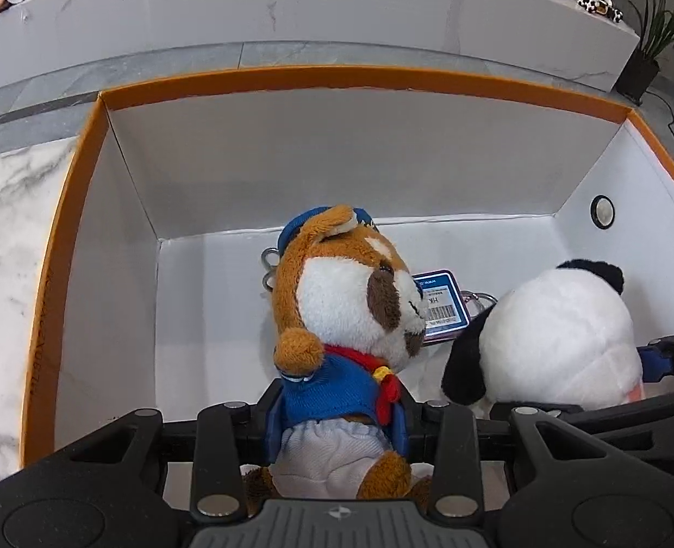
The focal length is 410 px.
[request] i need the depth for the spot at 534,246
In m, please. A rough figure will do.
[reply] The spot at 534,246 sits about 0.27 metres away.
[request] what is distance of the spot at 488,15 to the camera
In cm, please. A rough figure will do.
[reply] Looks like 104 centimetres.
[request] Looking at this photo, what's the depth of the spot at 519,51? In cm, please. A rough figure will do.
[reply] Looks like 116 centimetres.
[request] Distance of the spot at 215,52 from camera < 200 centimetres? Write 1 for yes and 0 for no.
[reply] 1
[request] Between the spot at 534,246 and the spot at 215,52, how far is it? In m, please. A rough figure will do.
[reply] Straight line: 1.15 metres.
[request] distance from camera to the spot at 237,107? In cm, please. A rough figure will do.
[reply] I'd estimate 17 centimetres.
